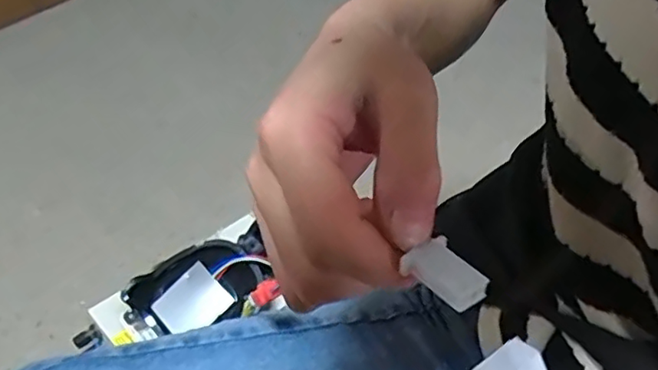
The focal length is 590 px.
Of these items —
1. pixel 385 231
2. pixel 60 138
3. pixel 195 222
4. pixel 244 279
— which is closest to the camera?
pixel 385 231

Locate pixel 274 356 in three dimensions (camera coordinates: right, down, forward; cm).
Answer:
(-3.5, 11.3, 38.7)

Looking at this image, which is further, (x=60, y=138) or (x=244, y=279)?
(x=60, y=138)

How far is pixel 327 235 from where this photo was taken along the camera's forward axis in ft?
0.52

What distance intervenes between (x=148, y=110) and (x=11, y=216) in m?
0.52

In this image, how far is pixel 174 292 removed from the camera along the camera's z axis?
63.8 centimetres

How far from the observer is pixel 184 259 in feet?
2.17

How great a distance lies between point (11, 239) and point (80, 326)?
0.22 m

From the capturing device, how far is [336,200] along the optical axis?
6.27 inches

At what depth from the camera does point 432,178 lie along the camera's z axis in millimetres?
164

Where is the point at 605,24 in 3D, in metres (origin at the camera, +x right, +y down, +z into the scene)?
(0.103, -0.060, 0.221)

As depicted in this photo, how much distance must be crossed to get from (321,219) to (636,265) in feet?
0.60

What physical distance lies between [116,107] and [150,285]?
32.60 inches

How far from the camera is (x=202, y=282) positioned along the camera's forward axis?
2.112 feet

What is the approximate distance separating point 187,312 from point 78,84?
850mm

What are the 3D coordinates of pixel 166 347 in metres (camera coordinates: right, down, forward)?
(-0.106, 0.106, 0.387)

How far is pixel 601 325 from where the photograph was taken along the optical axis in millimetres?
302

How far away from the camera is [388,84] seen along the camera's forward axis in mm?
179

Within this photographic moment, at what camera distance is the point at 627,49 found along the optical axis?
8.33 inches

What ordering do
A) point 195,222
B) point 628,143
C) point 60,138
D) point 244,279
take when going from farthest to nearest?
point 60,138
point 195,222
point 244,279
point 628,143

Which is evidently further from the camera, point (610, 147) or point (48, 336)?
point (48, 336)
